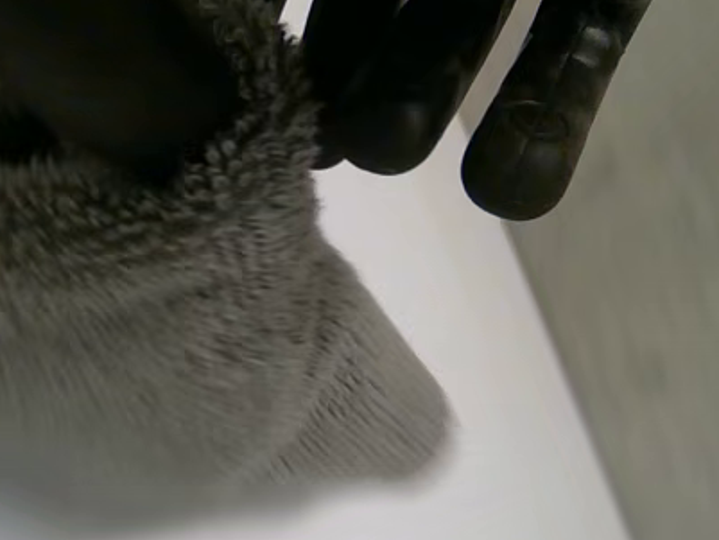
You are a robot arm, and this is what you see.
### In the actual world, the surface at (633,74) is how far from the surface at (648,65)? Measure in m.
Somewhere around 0.014 meters.

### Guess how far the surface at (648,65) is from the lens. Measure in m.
The camera is 0.651 meters from the surface at (648,65).

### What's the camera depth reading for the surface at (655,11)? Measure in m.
It's about 0.648 meters away.

